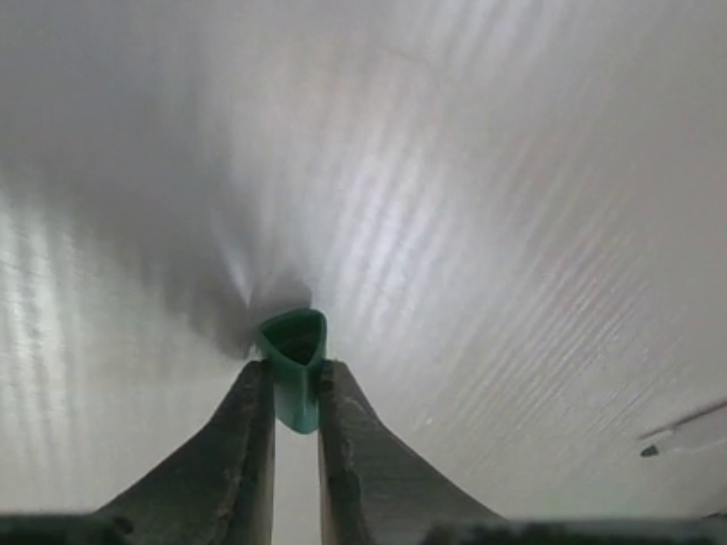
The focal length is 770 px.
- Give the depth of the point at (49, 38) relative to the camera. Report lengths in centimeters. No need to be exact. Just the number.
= 8
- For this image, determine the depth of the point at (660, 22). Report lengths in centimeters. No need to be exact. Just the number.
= 12
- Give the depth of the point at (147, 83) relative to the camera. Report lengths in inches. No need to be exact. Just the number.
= 3
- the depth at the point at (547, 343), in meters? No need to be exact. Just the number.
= 0.21
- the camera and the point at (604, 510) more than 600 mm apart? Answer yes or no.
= no
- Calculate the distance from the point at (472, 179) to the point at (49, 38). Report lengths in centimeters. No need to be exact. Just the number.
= 7
